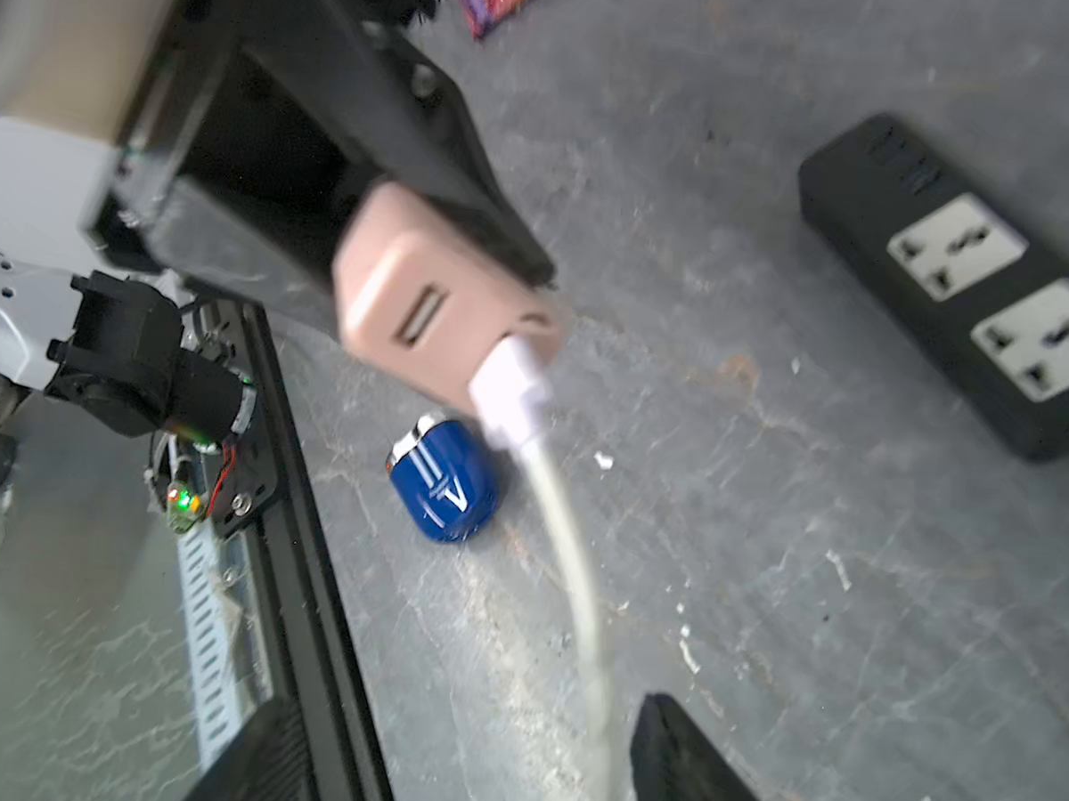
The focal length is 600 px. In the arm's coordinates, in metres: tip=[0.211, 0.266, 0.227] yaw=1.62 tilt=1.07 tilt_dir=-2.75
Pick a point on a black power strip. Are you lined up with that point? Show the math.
Black power strip: pixel (1053, 361)
Spot straight below the gripper: (731, 737)
Error right in the image ~ 0.141 m
Error up in the image ~ 0.113 m
Image right, in the arm's axes = (cos(yaw), sin(yaw)) = (cos(1.62), sin(1.62)) = (-0.049, 0.999)
Image up, in the arm's axes = (-sin(yaw), cos(yaw)) = (-0.999, -0.049)
Move = error right * image right + error up * image up = 0.141 * (-0.049, 0.999) + 0.113 * (-0.999, -0.049) = (-0.120, 0.135) m
Target = tip + move = (0.211, 0.266) + (-0.120, 0.135) = (0.091, 0.401) m
Distance to move = sqrt((-0.120)**2 + 0.135**2) = 0.181 m
Lined up (within 0.02 m)? 0.181 >= 0.02, so no
